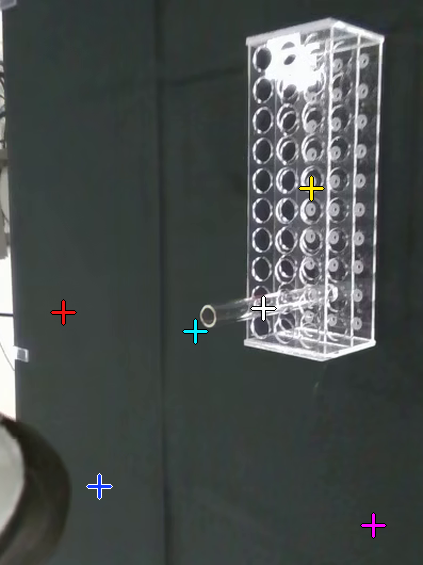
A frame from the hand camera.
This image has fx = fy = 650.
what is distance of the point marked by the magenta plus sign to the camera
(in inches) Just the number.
21.9
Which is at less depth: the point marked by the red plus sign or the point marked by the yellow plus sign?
point marked by the yellow plus sign
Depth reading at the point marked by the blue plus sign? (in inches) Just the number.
33.2
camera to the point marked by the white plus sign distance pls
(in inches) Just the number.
19.3
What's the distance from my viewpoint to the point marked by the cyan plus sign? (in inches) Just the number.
27.2
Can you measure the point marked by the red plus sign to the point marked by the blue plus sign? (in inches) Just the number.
8.9
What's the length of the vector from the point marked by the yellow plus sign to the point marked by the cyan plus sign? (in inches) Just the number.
9.4
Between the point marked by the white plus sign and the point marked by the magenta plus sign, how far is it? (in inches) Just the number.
8.7
